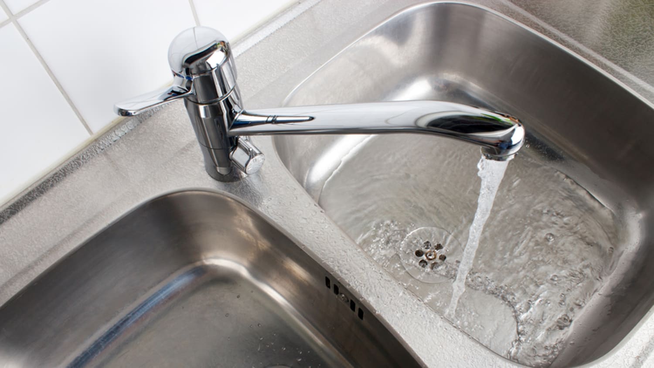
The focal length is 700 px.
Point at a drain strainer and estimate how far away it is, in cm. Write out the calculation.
Position in the image: (430, 254)
Edges: (400, 243), (458, 265)
Apparent size = sqrt((458 - 400)**2 + (265 - 243)**2) = 62 px
Real size ~ 6.3 cm
Depth = focal length * real size / apparent size = 700 * 6.3 / 62 = 71.1 cm
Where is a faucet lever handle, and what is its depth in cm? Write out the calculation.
Position in the image: (191, 73)
Edges: (123, 116), (229, 46)
Apparent size = sqrt((229 - 123)**2 + (116 - 46)**2) = 127 px
Real size ~ 9.8 cm
Depth = focal length * real size / apparent size = 700 * 9.8 / 127 = 54.0 cm
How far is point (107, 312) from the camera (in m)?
0.663
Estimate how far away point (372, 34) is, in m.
0.776
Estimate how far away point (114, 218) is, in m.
0.631
